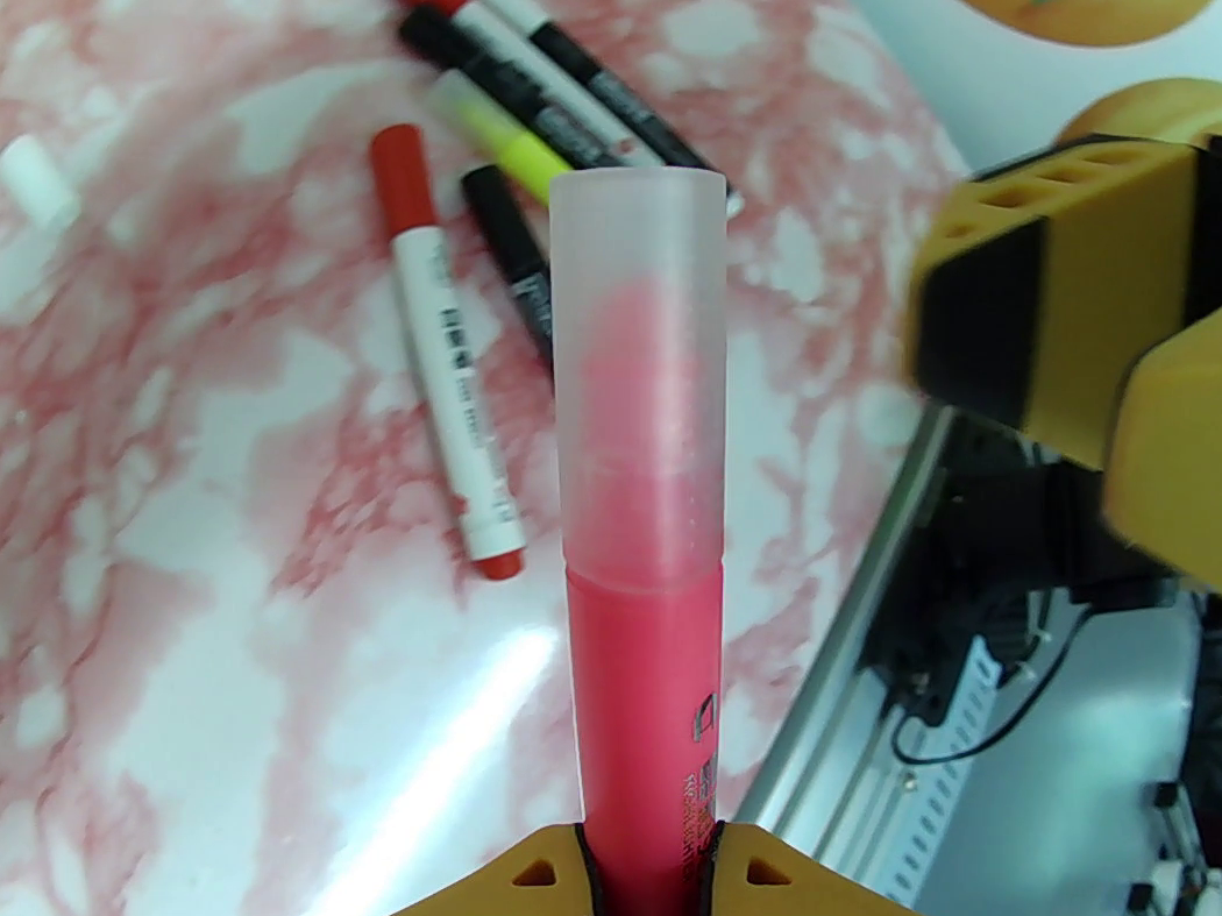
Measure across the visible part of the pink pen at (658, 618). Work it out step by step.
Actual size ≈ 1.4 cm
Opposite edges: (569, 618), (720, 618)
Apparent size = 720 - 569 = 151 px
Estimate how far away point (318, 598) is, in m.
0.199
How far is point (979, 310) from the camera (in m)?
0.087
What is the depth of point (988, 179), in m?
0.104
